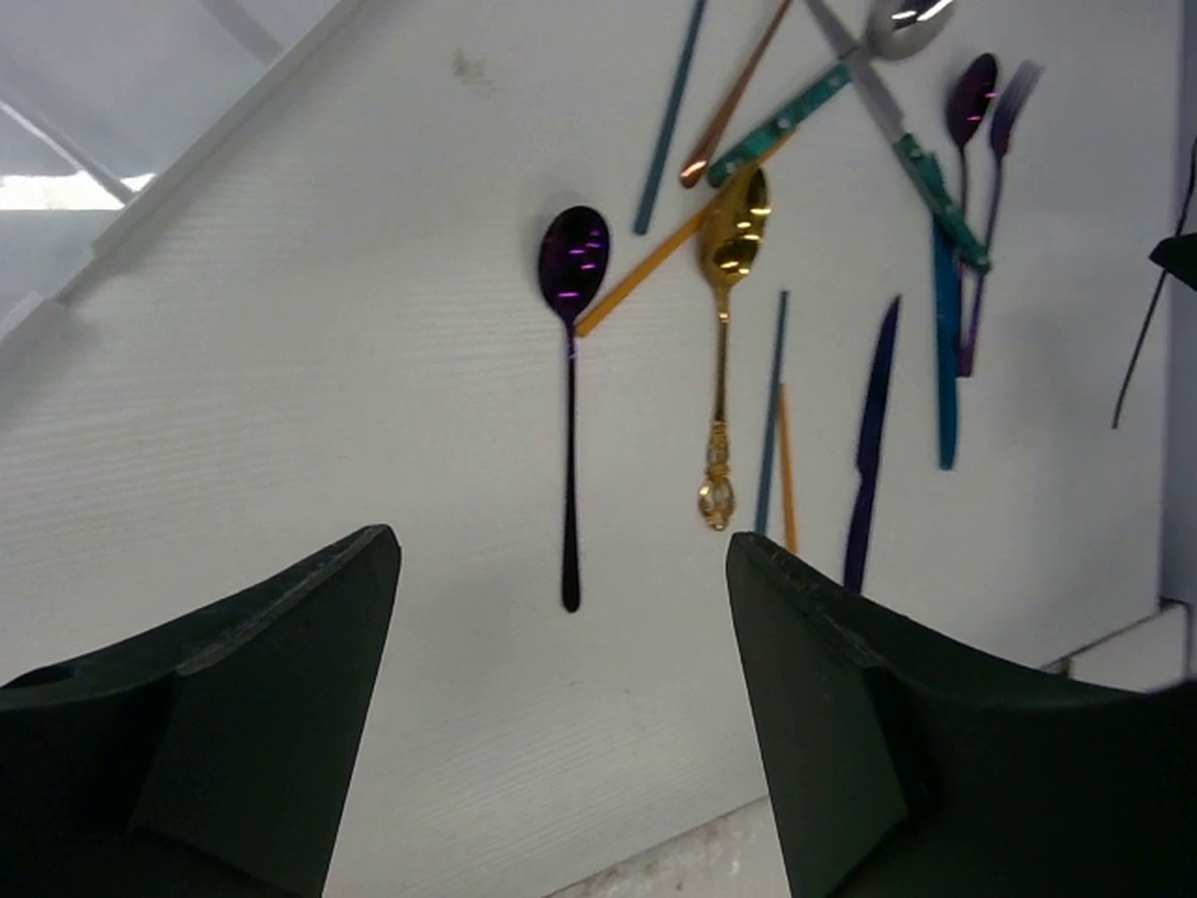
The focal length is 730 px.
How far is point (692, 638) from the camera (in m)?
0.434
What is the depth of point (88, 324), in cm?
28.2
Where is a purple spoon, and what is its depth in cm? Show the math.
Location: (575, 247)
Opposite edges: (574, 208), (574, 610)
Span in pixels = 610 − 208 = 402 px
Actual span ≈ 20.6 cm
Distance from the camera = focal length × actual span ÷ span in pixels = 730 × 20.6 ÷ 402 = 37.4 cm
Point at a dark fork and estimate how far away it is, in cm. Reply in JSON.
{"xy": [1029, 73], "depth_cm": 50.9}
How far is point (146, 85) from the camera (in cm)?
27.9
